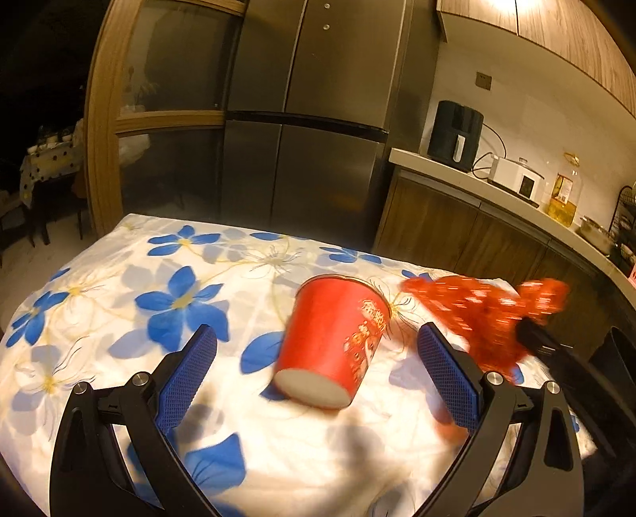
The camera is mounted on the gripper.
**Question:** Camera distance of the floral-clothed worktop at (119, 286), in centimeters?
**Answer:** Around 19.2 cm.

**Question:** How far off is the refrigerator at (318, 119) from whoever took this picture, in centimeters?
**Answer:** Around 68.6 cm.

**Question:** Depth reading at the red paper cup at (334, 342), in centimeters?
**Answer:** Around 13.7 cm.

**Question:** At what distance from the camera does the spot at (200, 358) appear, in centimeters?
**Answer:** Around 9.1 cm.

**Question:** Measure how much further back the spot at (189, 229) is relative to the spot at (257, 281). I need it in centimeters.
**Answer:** Around 7.2 cm.

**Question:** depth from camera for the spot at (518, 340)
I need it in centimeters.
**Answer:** Around 11.9 cm.

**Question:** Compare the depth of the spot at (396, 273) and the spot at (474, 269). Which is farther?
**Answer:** The spot at (474, 269).

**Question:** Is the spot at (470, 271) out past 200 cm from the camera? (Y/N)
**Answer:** N.

